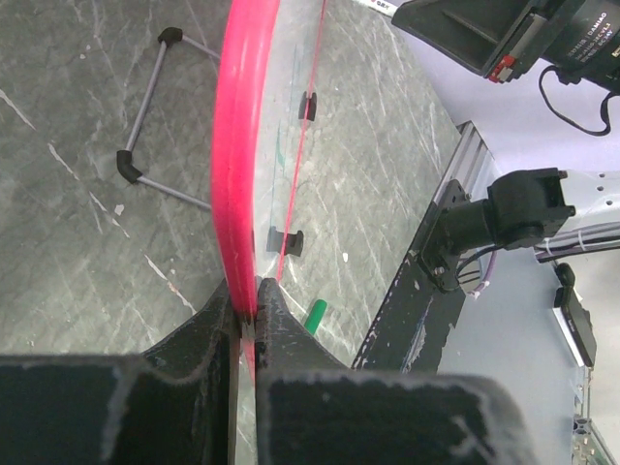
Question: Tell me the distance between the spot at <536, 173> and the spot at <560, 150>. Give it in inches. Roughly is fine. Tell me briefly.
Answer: Around 12 in, point to point.

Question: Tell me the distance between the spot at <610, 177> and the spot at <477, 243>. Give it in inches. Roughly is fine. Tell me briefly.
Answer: Around 6 in, point to point.

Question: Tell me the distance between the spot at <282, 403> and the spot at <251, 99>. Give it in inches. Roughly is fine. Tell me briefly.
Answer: Around 2 in, point to point.

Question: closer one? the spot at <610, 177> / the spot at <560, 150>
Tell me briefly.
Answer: The closer one is the spot at <610, 177>.

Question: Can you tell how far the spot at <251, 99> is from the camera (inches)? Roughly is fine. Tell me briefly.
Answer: The camera is 3 in from the spot at <251, 99>.

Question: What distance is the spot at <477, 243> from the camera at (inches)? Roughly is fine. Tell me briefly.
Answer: Estimated at 23 in.

